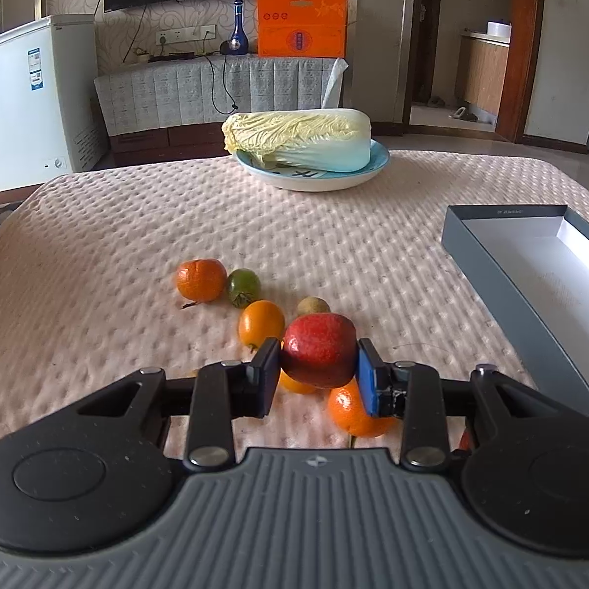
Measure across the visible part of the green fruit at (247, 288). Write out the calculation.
Physical span ~ 2.5 cm
Edge pixels: (226, 288), (260, 288)
Span in the image = 260 - 226 = 34 px
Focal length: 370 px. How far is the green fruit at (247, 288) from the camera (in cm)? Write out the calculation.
Distance = focal length * physical span / span in the image = 370 * 2.5 / 34 = 27.2 cm
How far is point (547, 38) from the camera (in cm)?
186.7
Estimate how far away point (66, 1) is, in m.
1.328
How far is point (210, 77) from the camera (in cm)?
148.4
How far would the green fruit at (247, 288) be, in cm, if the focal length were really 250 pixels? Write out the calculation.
Distance = focal length * physical span / span in the image = 250 * 2.5 / 34 = 18.4 cm
